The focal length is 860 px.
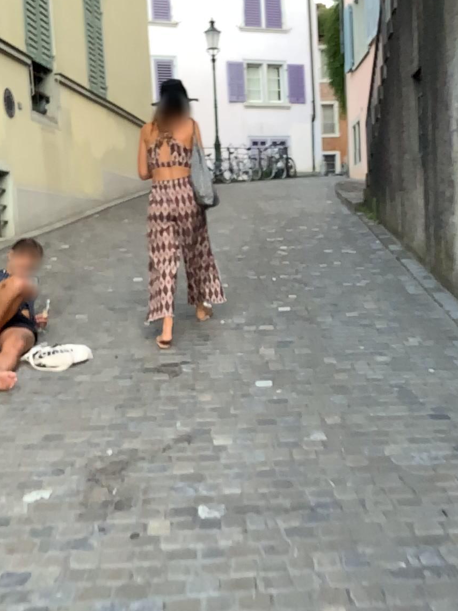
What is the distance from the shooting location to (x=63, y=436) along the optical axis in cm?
385

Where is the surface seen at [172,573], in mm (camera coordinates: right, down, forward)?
(-170, 813, 2678)

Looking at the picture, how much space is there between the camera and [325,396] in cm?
434

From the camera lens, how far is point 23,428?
395 centimetres

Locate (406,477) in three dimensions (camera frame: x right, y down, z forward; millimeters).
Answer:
(684, 662, 3344)

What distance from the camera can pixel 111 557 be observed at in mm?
2787

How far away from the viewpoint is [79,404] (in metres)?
4.28

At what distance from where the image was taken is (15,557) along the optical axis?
2.79 metres

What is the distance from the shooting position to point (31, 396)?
4.40m

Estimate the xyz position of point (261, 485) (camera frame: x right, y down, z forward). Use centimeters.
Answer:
(12, 68, 331)

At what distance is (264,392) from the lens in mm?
4424

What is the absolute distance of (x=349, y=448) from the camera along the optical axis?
365 cm
